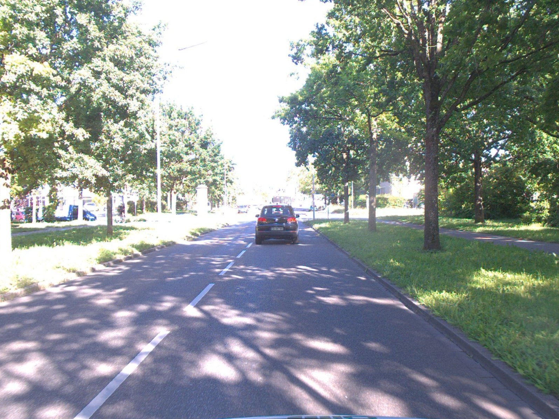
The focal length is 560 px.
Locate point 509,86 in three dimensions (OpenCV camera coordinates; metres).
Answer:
(7.71, -3.93, 18.57)

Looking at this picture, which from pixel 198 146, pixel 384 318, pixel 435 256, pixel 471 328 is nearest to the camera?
pixel 471 328

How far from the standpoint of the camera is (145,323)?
751 centimetres

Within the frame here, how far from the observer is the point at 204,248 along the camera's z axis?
2175cm

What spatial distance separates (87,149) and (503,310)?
16.4 m

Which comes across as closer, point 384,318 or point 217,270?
point 384,318

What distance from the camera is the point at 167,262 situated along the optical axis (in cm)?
1641

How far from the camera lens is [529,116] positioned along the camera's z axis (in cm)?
2492

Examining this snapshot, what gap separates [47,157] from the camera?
57.8 ft

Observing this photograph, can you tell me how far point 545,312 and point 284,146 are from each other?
33988 mm

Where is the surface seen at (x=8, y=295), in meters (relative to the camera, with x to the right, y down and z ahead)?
(-4.87, 1.48, 10.40)

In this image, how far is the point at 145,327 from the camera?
24.1 ft

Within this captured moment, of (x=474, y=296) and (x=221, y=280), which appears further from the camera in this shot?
(x=221, y=280)

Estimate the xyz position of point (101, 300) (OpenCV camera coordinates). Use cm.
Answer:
(-303, 147, 975)

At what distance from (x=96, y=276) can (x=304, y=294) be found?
592 cm

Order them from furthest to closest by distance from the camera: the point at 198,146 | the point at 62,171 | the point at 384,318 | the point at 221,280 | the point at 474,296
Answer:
the point at 198,146
the point at 62,171
the point at 221,280
the point at 474,296
the point at 384,318

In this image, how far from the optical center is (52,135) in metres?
16.7

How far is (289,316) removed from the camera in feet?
26.0

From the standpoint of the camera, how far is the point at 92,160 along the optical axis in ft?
58.0

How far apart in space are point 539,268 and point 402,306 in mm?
5276

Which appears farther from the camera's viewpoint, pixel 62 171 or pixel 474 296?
pixel 62 171

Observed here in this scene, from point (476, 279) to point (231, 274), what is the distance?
528cm

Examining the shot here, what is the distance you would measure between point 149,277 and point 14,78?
5.41m
